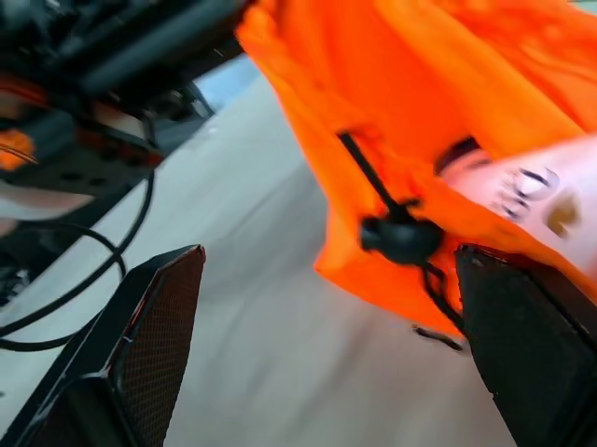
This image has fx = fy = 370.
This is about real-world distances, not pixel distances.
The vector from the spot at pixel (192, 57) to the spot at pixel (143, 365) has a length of 8.5 centimetres.
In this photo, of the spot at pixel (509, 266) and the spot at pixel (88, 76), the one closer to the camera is the spot at pixel (509, 266).
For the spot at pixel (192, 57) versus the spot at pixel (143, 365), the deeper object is the spot at pixel (192, 57).
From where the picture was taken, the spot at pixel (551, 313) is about 6.3 centimetres away.
